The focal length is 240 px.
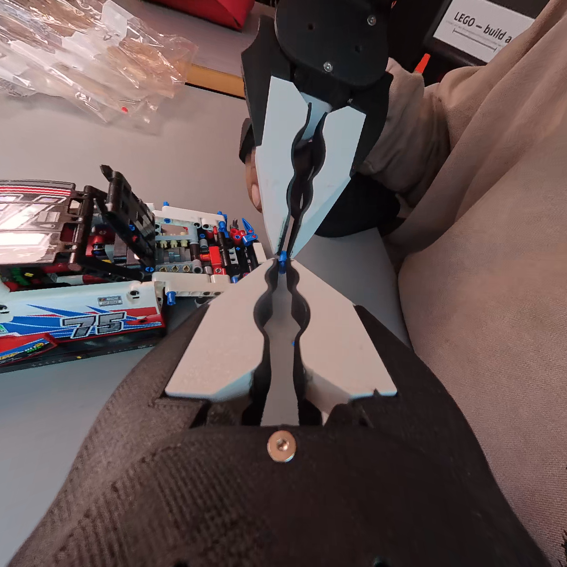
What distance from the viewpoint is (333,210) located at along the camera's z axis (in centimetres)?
30.4

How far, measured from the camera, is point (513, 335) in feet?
0.53

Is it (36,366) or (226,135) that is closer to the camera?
(36,366)

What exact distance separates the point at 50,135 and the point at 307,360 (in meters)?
0.42

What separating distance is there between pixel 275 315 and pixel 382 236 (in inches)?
8.39

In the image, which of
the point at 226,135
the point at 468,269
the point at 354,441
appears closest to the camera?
the point at 354,441

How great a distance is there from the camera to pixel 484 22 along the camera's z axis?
463 mm

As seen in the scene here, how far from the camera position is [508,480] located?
0.492ft

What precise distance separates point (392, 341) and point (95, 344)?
0.19 metres

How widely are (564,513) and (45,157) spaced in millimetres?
517

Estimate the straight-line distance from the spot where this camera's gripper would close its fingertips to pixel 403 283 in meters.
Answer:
0.18

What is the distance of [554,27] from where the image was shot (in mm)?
190

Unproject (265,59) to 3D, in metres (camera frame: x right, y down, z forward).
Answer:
(-0.011, -0.129, 0.137)

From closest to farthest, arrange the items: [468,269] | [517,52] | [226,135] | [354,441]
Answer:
[354,441], [468,269], [517,52], [226,135]

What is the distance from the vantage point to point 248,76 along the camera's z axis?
135mm

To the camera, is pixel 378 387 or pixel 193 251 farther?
pixel 193 251

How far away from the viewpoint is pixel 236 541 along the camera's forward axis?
0.126 ft

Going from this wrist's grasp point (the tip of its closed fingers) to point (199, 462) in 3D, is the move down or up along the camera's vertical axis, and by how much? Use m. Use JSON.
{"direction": "down", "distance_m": 0.050}

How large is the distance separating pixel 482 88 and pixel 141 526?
1.313ft

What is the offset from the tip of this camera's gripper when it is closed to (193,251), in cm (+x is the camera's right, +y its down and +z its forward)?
(-7.6, -1.3, 4.9)

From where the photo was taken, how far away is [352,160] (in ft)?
0.50

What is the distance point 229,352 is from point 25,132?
16.29 inches

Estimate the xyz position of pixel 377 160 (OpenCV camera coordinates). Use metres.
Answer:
(0.116, -0.152, 0.294)

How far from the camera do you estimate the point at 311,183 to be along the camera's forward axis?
0.486 ft

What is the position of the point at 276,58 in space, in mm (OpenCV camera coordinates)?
(-4, -131, 138)

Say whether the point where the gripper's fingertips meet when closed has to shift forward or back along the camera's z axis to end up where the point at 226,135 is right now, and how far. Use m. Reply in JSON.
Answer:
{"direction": "forward", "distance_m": 0.238}

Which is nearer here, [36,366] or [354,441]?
[354,441]
